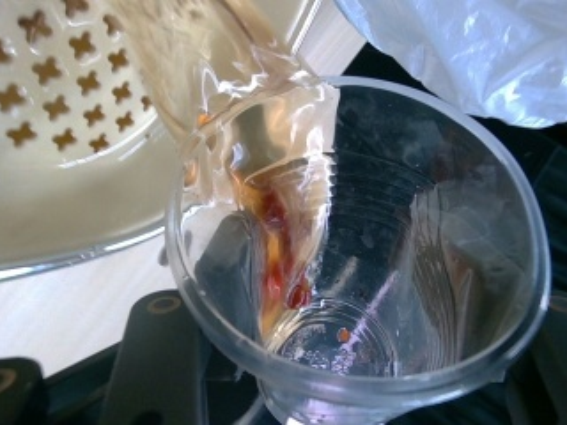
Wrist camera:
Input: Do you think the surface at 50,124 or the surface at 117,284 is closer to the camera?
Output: surface at 50,124
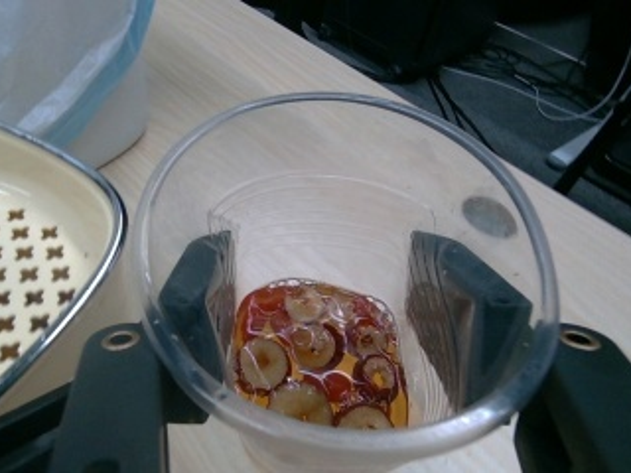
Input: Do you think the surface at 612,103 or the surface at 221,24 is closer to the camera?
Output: surface at 221,24
